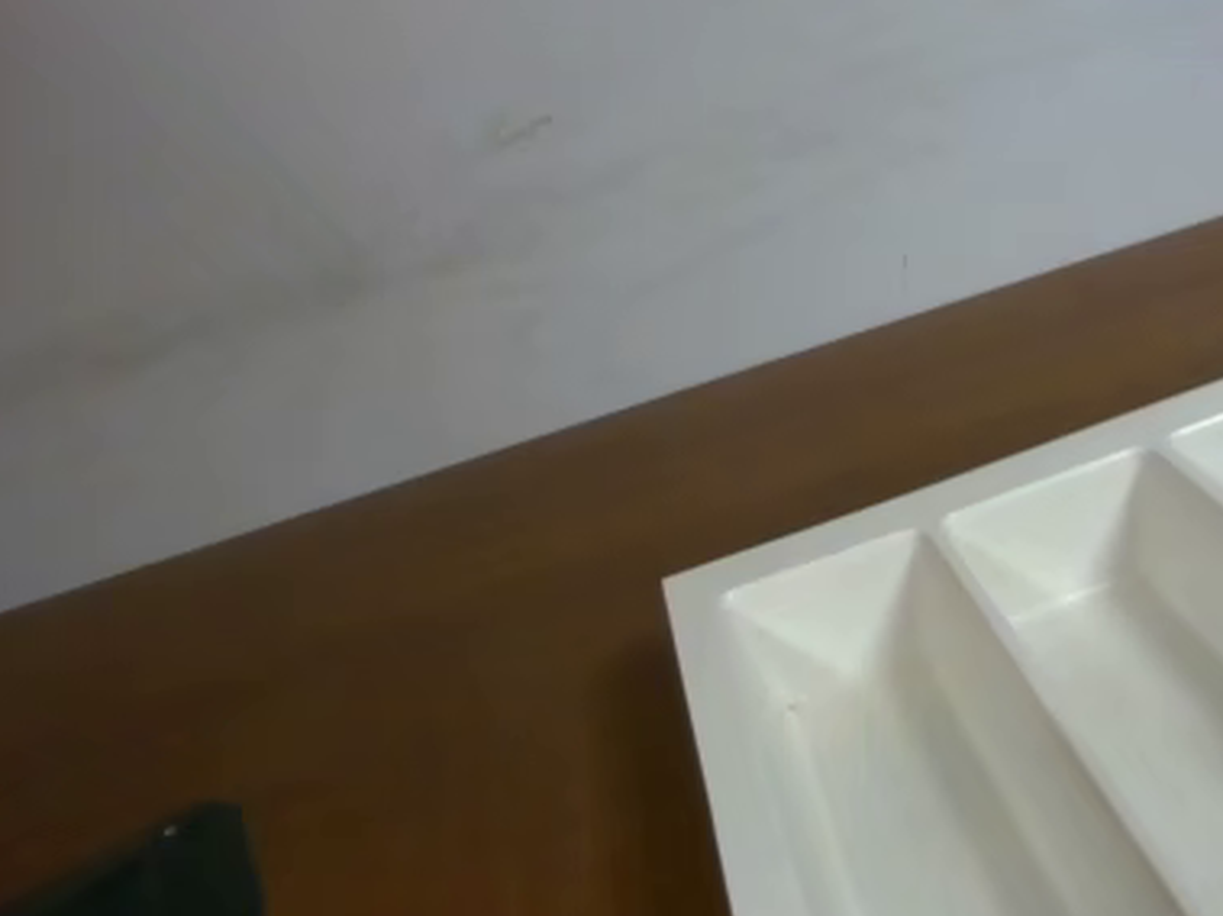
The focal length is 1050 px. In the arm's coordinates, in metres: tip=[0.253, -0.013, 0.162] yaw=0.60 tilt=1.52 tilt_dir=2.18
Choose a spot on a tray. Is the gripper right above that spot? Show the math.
Tray: at (1179, 617)
Where the gripper would land: below the picture
Offset right in the picture ≈ 0.099 m
Offset up in the picture ≈ 0.222 m
Picture right, in the arm's axes = (cos(yaw), sin(yaw)) = (cos(0.60), sin(0.60)) = (0.825, 0.565)
Picture up, in the arm's axes = (-sin(yaw), cos(yaw)) = (-0.565, 0.825)
Move = offset right × picture right + offset up × picture up = 0.099 × (0.825, 0.565) + 0.222 × (-0.565, 0.825) = (-0.044, 0.239) m
Goal = tip + move = (0.253, -0.013) + (-0.044, 0.239) = (0.209, 0.226) m
Distance to move = √((-0.044)² + 0.239²) = 0.243 m
Lined up (within 0.02 m)? 0.243 ≥ 0.02, so no
